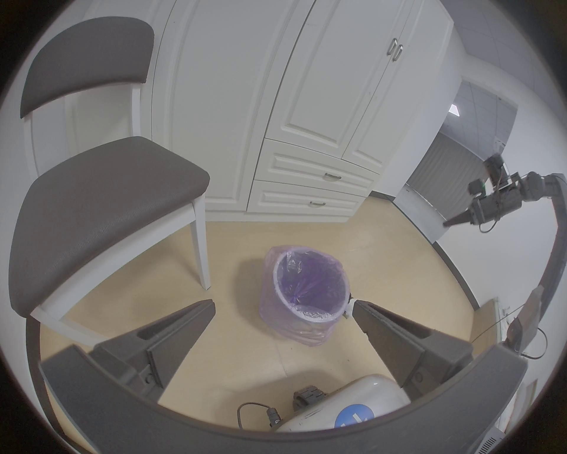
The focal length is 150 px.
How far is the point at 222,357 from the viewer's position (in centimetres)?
36.2

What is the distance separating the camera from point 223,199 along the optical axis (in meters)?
0.666

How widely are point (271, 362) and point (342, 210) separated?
939mm

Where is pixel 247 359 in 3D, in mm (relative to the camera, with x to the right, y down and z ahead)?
(-112, 417, 382)

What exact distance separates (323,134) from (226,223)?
62.9cm

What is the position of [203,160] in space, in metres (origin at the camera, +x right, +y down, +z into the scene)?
(-0.298, -0.248, 0.506)

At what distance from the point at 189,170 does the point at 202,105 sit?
328 millimetres

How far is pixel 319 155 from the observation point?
649mm

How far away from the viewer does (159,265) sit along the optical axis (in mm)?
491

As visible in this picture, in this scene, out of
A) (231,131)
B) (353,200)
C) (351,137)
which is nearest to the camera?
(231,131)

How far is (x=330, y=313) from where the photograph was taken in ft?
1.102

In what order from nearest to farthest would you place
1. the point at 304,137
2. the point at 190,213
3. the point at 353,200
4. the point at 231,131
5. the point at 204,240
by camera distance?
1. the point at 190,213
2. the point at 204,240
3. the point at 231,131
4. the point at 304,137
5. the point at 353,200

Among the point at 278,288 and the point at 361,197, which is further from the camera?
the point at 361,197

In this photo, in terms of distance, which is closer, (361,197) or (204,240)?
(204,240)

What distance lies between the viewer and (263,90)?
15.56 inches

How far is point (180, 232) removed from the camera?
25.25 inches

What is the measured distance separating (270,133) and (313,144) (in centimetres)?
19.1

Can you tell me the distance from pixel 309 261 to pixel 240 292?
0.289 metres

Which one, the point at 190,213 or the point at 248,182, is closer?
the point at 190,213

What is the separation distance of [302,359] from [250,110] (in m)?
0.869

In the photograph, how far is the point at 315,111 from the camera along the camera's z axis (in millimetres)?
494

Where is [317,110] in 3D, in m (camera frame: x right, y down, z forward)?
(0.132, -0.447, 0.494)

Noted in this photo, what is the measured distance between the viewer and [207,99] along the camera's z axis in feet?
1.181
